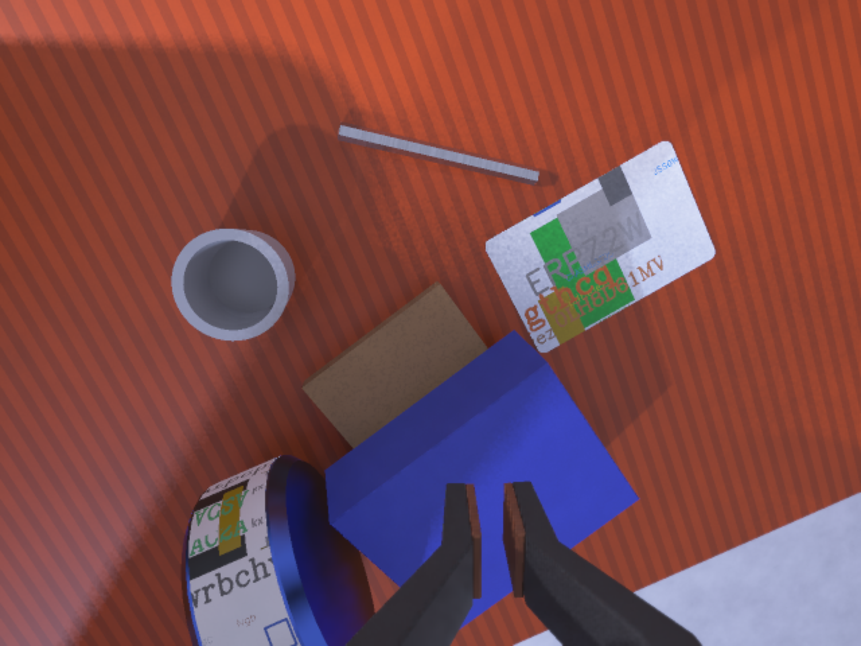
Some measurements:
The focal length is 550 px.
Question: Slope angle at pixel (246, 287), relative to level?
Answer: 0 degrees

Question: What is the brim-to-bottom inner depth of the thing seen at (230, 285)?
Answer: 26 mm

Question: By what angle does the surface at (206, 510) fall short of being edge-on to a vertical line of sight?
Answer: 12 degrees

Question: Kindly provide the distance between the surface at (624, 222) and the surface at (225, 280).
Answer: 161 mm

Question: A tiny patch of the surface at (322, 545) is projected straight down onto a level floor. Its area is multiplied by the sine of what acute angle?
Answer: 0 degrees

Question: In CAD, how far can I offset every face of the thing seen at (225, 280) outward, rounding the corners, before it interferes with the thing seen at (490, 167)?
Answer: 44 mm

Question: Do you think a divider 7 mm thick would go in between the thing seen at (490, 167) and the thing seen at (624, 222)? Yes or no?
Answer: Yes

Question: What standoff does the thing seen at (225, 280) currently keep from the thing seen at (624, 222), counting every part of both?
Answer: 76 mm

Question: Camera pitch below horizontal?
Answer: 77 degrees

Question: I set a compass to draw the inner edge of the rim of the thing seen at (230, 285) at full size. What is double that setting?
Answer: 31 mm

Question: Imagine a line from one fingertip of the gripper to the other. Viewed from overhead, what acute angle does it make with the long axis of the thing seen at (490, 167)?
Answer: 13 degrees

